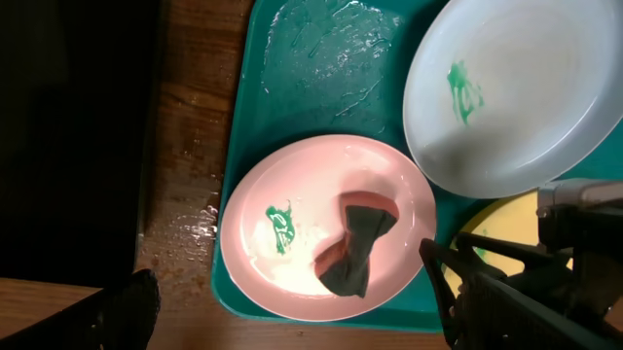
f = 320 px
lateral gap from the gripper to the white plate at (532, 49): right: 18 cm
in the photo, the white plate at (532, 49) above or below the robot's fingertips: above
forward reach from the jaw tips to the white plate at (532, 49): 20 cm
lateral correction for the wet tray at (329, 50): right
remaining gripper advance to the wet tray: 18 cm
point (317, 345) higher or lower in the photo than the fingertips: lower
